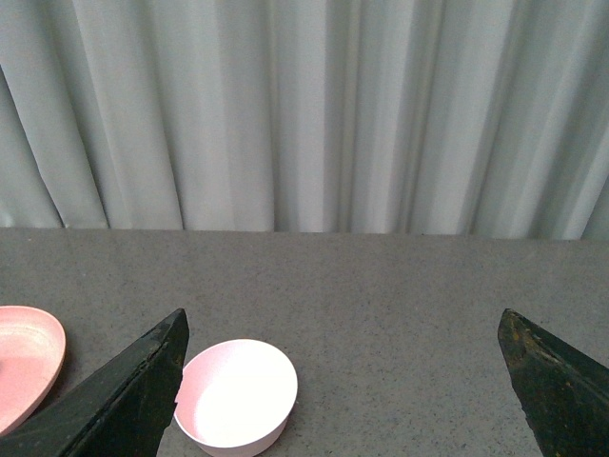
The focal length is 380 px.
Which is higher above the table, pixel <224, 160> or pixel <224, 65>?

Pixel <224, 65>

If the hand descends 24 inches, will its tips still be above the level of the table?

Nope

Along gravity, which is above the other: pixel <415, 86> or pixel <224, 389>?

Pixel <415, 86>

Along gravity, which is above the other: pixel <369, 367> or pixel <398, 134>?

Pixel <398, 134>

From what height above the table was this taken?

14.4 inches

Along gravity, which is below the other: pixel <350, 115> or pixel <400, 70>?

Pixel <350, 115>

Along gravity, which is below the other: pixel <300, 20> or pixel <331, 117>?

Pixel <331, 117>

